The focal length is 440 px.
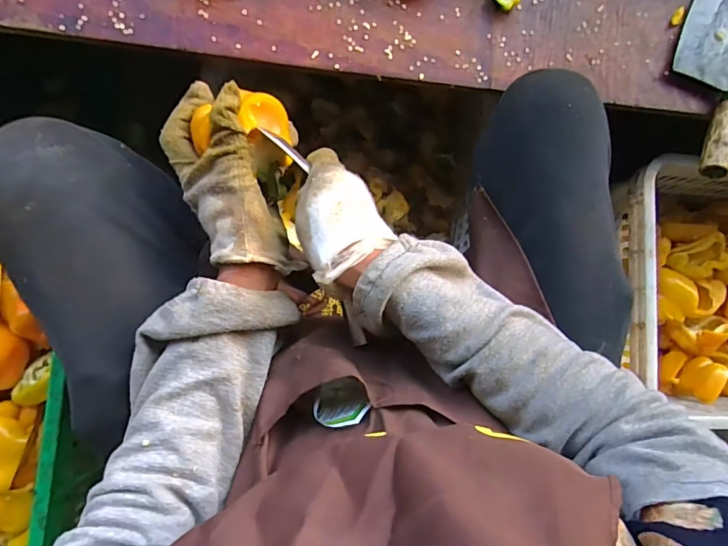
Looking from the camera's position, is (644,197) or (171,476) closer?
(171,476)

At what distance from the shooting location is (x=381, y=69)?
48.9 centimetres

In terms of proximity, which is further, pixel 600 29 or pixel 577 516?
pixel 600 29

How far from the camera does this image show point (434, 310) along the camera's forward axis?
1.028ft

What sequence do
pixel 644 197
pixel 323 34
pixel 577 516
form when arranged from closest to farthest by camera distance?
pixel 577 516 < pixel 323 34 < pixel 644 197

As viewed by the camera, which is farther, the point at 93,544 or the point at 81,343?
the point at 81,343

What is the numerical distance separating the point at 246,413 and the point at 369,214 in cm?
18.3

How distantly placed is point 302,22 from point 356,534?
0.49 metres

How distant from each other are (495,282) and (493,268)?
0.01 m

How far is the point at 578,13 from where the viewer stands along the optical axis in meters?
0.50

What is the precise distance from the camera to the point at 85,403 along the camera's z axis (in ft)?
1.19

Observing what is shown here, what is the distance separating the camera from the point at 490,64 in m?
0.49

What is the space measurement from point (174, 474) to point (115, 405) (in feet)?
0.28

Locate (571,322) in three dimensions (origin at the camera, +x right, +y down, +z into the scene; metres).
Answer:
(0.198, 0.047, 0.398)

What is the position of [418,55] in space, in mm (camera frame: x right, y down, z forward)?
(62, -238, 489)

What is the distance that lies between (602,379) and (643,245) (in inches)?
14.28

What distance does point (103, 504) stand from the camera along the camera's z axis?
1.002ft

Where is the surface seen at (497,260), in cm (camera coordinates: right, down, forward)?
(13.1, -1.2, 41.6)

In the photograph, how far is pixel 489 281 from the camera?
0.42 meters

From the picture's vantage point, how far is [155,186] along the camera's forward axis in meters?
0.42

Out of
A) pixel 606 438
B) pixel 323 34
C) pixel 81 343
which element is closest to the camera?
pixel 606 438

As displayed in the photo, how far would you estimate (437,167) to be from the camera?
2.376 feet

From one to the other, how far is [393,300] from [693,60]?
48.3 cm
